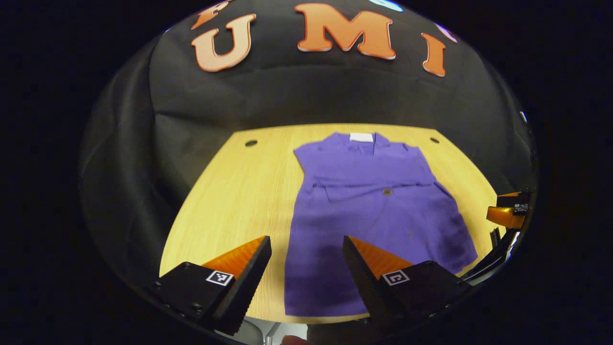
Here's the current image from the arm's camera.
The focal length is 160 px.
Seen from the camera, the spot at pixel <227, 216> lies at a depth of 0.335 meters.
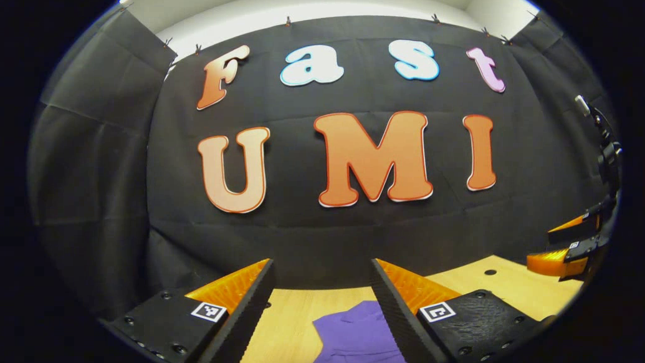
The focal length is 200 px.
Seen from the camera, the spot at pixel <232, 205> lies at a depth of 0.705 meters.
